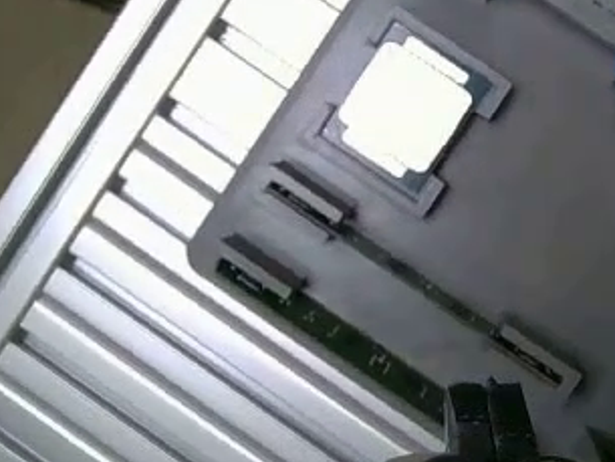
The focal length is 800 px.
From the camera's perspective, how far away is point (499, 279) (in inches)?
12.44

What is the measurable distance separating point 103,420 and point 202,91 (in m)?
0.149

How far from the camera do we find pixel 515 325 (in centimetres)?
31.6

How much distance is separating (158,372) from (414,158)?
5.79 inches

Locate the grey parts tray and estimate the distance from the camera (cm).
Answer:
[585,239], 30.8 cm

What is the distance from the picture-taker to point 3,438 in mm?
376

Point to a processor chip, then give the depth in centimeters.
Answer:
[406,107], 30.5 centimeters

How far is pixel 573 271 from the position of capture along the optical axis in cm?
31.0

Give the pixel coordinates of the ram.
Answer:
(345, 339)

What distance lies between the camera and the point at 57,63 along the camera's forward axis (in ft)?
4.075

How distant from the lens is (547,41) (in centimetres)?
30.5

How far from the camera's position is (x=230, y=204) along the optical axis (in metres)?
0.338

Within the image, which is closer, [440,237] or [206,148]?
[440,237]

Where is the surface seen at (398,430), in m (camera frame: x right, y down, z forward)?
(0.039, 0.084, 0.338)

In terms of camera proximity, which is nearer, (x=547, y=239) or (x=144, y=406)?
(x=547, y=239)

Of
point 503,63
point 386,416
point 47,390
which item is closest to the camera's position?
point 503,63

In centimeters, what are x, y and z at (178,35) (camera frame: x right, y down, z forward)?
(-5.4, -8.3, 34.4)

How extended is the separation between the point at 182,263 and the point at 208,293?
0.017 meters

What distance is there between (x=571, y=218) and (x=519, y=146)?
0.036 meters

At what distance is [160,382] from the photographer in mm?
359
